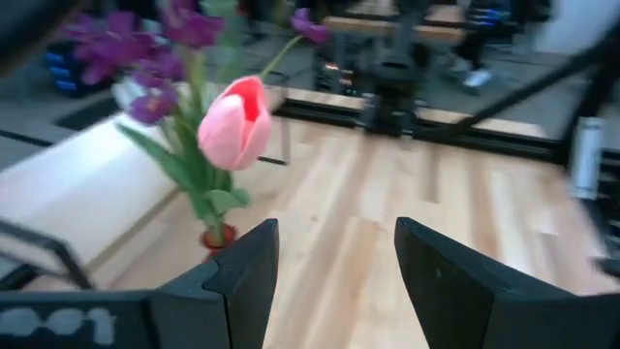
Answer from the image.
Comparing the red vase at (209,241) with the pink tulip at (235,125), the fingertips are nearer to the pink tulip.
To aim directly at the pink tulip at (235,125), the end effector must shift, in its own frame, up.
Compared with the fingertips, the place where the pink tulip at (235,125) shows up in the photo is higher.
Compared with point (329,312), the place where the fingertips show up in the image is higher.
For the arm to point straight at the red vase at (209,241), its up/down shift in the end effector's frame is 117 mm down.
